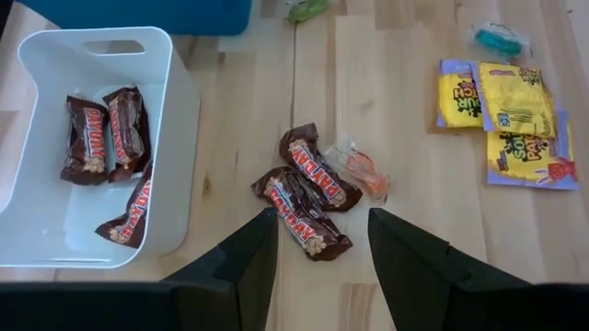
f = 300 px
Please compare the spot at pixel (194, 109) and the spot at pixel (372, 285) and say which is nearer to the camera. -> The spot at pixel (372, 285)
Please compare the spot at pixel (250, 111) and the spot at pixel (235, 251) and say which is nearer to the camera. -> The spot at pixel (235, 251)
Please compare the spot at pixel (150, 88) and the spot at pixel (253, 253) and say which is nearer to the camera. -> The spot at pixel (253, 253)
How far back from the lens is the spot at pixel (240, 242)? -> About 77 mm
